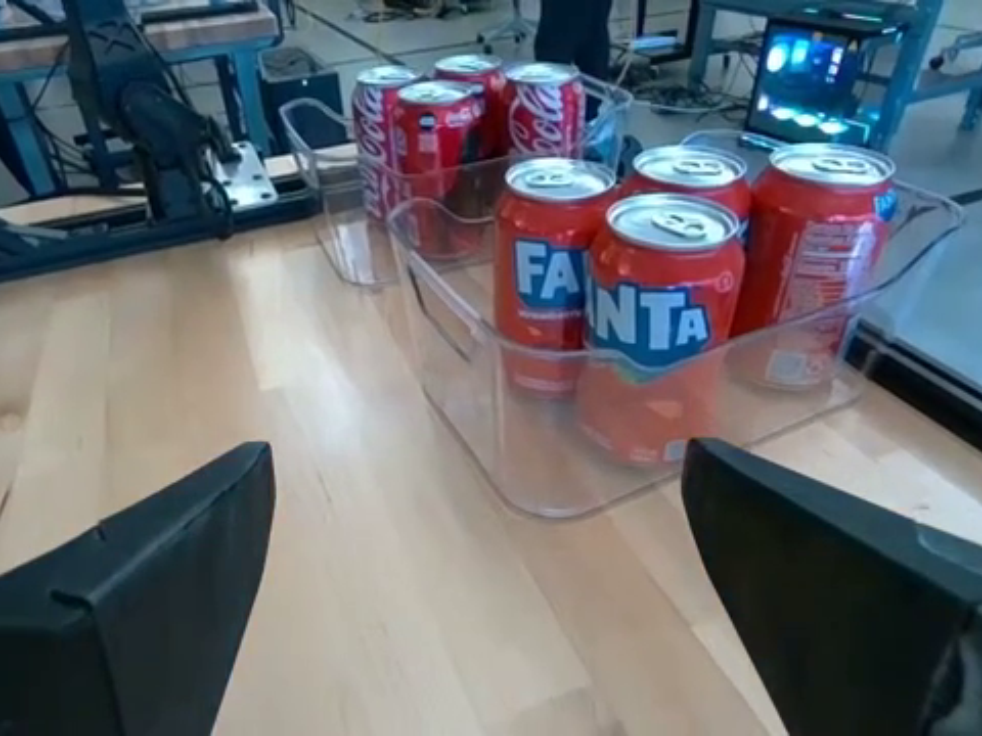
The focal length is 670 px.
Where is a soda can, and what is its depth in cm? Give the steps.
Location: (547, 88)
Edges: (503, 107), (583, 110)
Size in pixels = √((583 - 503)² + (110 - 107)²) = 80 px
Real size ≈ 5.9 cm
Distance from the camera = focal length · real size / size in pixels = 670 · 5.9 / 80 = 49.4 cm
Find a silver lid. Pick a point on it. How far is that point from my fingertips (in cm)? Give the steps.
Where the fingertips would meet: pixel (487, 483), depth ≈ 10.9 cm
Silver lid: pixel (659, 221), depth ≈ 28.5 cm
Forward = object depth - fingertip depth = 28.5 - 10.9 = 17.6 cm
Right of the fingertips ≈ 9.1 cm
Down from the fingertips ≈ -8.2 cm
Distance = √(forward² + right² + down²) = √(17.6² + 9.1² + (-8.2)²) = 21.4 cm
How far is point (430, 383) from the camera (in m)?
0.39
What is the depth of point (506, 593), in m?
0.29
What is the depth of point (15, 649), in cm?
4.8
